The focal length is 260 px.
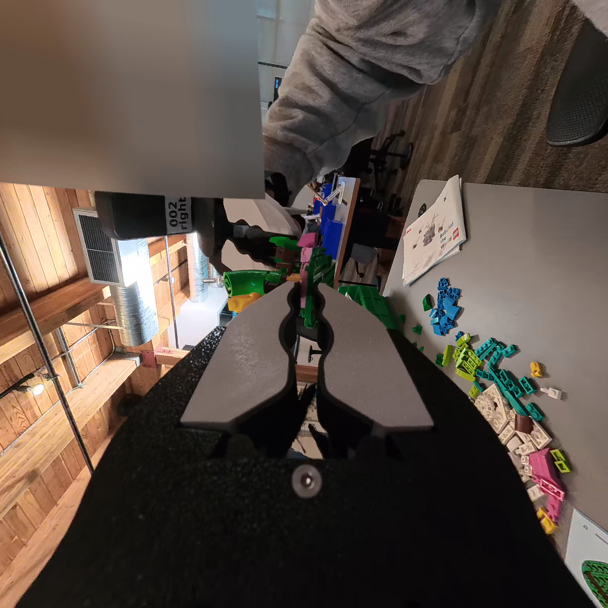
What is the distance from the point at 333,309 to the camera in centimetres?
10.5

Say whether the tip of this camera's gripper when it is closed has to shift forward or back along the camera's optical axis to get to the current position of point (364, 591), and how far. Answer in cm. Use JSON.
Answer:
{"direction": "back", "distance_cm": 10.6}

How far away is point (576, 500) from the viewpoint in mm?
207

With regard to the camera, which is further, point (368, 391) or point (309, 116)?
point (309, 116)

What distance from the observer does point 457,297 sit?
388 mm

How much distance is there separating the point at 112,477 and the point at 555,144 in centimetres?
46.7

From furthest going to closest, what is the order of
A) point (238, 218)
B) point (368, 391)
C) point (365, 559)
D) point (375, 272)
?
point (375, 272)
point (238, 218)
point (368, 391)
point (365, 559)

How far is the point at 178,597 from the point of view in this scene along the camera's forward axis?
0.121 ft

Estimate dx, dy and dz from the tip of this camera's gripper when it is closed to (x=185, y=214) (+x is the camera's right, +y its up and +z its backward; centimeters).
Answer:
(-12.2, 8.3, -11.8)

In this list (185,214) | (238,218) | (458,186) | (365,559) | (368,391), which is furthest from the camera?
(458,186)

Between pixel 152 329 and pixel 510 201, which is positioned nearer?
pixel 510 201

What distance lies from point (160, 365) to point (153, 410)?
4.570 metres

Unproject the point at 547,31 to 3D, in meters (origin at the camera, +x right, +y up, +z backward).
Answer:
(1.090, 1.218, -1.141)

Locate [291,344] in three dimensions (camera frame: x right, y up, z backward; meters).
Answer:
(-0.005, -0.017, -0.106)

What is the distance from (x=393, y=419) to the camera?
0.065 meters

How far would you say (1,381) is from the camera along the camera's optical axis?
7.500 ft

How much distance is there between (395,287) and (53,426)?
374.5 cm

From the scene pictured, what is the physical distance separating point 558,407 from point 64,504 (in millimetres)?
4833

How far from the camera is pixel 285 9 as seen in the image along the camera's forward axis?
4.411 m

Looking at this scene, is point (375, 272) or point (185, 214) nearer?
point (185, 214)

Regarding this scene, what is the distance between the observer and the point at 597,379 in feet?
0.670

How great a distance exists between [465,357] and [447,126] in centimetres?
224.6

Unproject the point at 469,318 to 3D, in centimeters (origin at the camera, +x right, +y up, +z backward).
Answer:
(23.4, -2.0, -36.1)

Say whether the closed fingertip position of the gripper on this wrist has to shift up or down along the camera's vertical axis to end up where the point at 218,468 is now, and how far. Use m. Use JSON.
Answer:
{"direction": "down", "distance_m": 0.043}

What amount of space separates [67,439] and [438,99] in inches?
185.61

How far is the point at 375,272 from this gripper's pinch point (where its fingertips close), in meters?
3.031

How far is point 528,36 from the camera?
124.7cm
